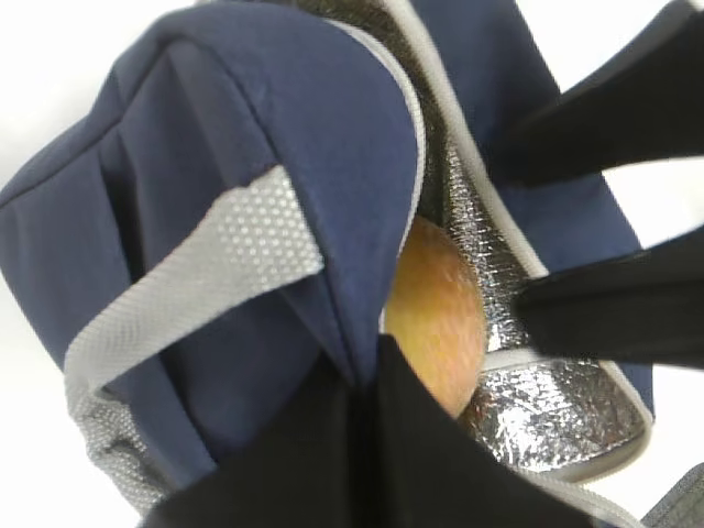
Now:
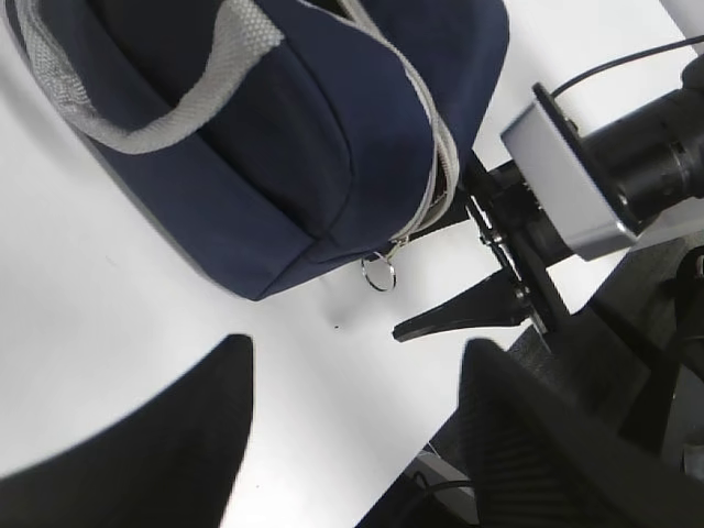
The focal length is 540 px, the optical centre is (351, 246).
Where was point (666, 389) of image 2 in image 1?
out of view
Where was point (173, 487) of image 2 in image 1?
on the gripper
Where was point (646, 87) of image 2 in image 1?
out of view
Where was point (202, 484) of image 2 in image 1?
on the gripper
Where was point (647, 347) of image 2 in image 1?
out of view
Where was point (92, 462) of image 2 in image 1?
on the gripper
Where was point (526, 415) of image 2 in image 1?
on the gripper
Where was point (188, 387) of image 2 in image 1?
on the gripper
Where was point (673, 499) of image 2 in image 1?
on the gripper
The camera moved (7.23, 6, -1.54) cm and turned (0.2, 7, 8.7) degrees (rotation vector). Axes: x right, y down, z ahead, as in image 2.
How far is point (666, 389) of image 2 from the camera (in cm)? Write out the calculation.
Same point in image 1: out of view, so can't triangulate
Depth: about 45.5 cm
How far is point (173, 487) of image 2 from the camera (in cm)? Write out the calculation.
Same point in image 1: it moves with the camera, so can't triangulate
Depth: about 6.8 cm
